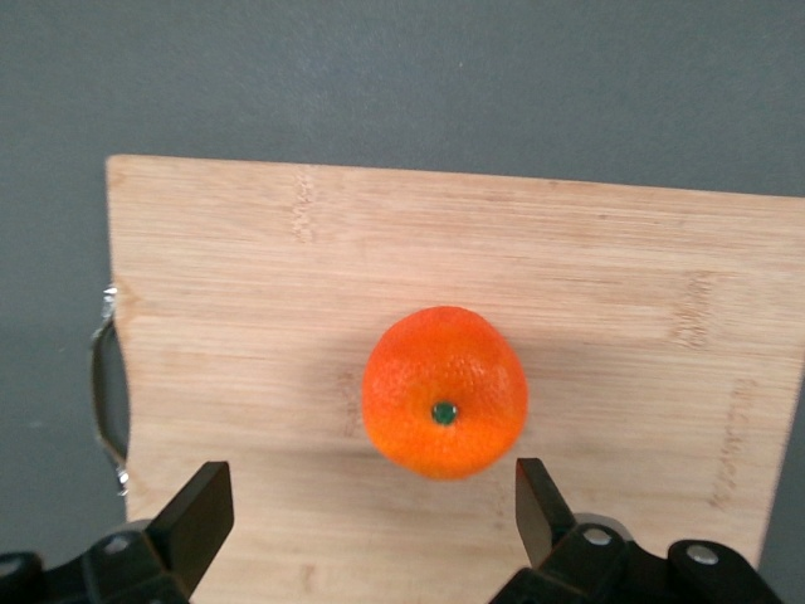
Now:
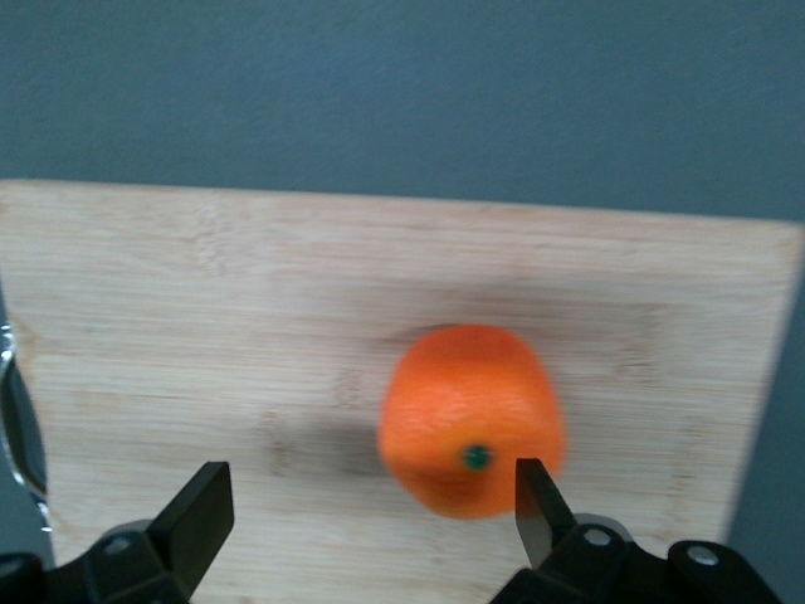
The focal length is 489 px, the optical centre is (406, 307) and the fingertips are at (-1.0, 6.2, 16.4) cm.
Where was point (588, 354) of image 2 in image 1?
[643, 318]
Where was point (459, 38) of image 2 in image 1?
[529, 39]
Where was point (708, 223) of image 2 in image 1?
[751, 197]
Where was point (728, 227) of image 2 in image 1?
[769, 201]
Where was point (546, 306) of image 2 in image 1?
[607, 272]
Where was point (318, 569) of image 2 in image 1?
[383, 535]
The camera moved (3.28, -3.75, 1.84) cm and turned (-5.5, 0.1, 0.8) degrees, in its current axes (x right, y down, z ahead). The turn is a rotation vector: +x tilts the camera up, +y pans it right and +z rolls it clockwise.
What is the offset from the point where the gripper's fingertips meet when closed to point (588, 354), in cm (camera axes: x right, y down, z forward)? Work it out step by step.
Same point in image 1: (643, 318)
Lens distortion: small
With the camera's turn undone = (643, 318) rotated by (5.5, -0.1, -0.8) degrees = (642, 268)
Shift in y = 268 - 354 = -86 px
Pixels from centre = 268 - 307 = -39 px
Depth = (focal length * move down - pixels from centre * move ahead) / shift = (489 * (-3.75) - (-39) * 1.84) / (-86) = (-1833.75 - (-71.76)) / (-86) = -1761.99 / (-86) = 20.5 cm
Right of the camera = (x - centre x) * depth / focal length = (588 - 406) * 20.5 / 489 = 7.6 cm
Down from the camera = (y - centre y) * depth / focal length = (354 - 307) * 20.5 / 489 = 2.0 cm
From the fingertips = (right, down, depth) - fingertips = (7.6, 2.0, 20.5) - (-1.0, 6.2, 16.4) = (8.6, -4.2, 4.1) cm
Would closing now pinch that exact spot? no
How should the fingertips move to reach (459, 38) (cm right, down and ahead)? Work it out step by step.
Same point in image 1: (529, 39)
Lens distortion: small
With the camera's turn undone = (529, 39) rotated by (5.5, -0.1, -0.8) degrees = (531, -27)
Shift in x = 531 - 459 = 72 px
Pixels from centre = 531 - 406 = 125 px
Depth = (focal length * move right - pixels from centre * move ahead) / shift = (489 * 3.28 - 125 * 1.84) / 72 = (1603.92 - 230) / 72 = 1373.92 / 72 = 19.1 cm
Right of the camera ≈ 2.1 cm
Down from the camera ≈ -10.7 cm
From the fingertips = (right, down, depth) - fingertips = (2.1, -10.7, 19.1) - (-1.0, 6.2, 16.4) = (3.1, -16.9, 2.7) cm
Would closing now pinch that exact spot? no
